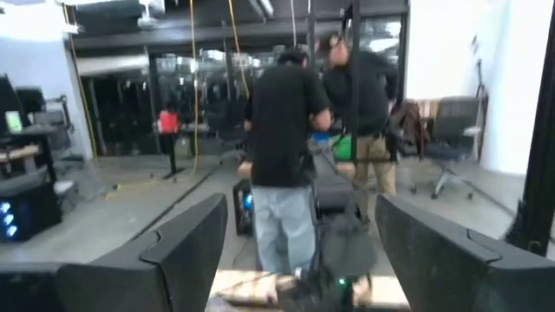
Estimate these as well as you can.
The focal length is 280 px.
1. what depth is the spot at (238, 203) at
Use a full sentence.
The camera sees the spot at (238, 203) at a depth of 2.62 m.
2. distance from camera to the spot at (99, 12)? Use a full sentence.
The distance from the camera to the spot at (99, 12) is 4.42 m.
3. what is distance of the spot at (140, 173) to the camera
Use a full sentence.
As far as I can tell, the spot at (140, 173) is 4.81 m from the camera.
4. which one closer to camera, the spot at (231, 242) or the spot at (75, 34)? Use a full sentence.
Of the two, the spot at (231, 242) and the spot at (75, 34), the one nearest the camera is the spot at (231, 242).
